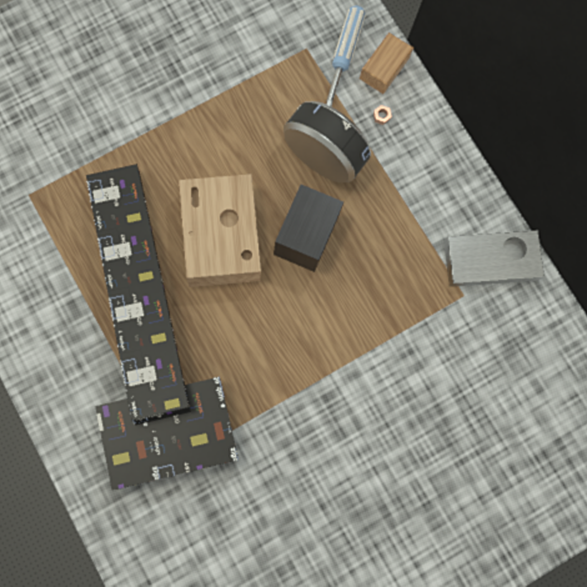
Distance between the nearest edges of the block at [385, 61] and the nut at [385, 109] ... 1.6 centimeters
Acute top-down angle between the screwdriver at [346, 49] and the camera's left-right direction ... 74 deg
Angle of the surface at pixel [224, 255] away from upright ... 90 deg
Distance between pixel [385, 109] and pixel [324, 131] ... 11.9 centimeters
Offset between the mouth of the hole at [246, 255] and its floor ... 1.2 centimeters
